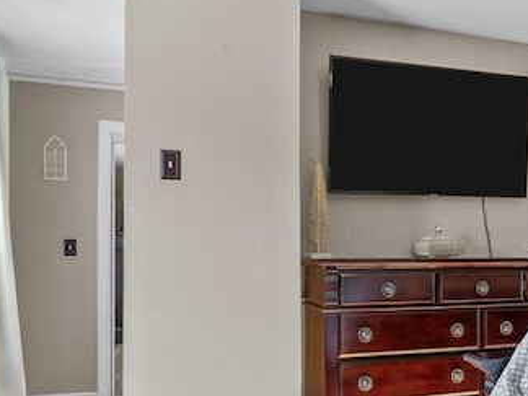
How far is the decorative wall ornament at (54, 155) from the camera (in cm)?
362.3
